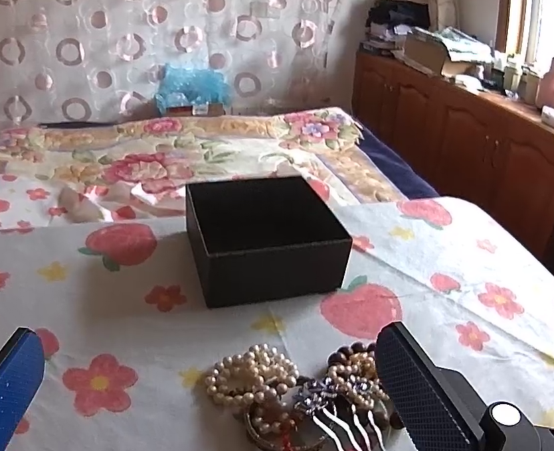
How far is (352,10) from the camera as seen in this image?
2.123 meters

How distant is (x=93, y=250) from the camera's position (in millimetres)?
387

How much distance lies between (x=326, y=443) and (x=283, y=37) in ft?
7.072

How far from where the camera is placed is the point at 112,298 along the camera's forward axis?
333mm

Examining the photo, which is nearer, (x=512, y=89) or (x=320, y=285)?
(x=320, y=285)

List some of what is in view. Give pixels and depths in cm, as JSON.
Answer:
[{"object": "floral blanket", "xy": [170, 153], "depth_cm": 127.5}, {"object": "cluttered wooden cabinet", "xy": [511, 132], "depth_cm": 135.7}, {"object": "metal hair comb", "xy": [352, 440], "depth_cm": 22.7}]

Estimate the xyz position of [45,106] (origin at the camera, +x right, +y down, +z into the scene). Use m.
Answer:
(-1.196, -0.625, 1.842)

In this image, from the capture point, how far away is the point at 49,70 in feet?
5.761

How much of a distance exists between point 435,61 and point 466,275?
5.253ft

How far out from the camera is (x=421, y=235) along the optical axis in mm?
473

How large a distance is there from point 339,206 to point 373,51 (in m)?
1.985

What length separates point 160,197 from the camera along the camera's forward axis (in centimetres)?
99.6

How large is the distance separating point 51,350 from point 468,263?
1.393ft

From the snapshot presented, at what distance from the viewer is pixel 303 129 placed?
150.2cm

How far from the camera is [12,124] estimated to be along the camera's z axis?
181.3 centimetres

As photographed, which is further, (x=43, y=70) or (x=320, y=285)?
(x=43, y=70)

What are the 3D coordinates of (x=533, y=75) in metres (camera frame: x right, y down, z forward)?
(1.157, -0.628, 1.468)

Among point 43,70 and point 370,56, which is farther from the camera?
point 370,56
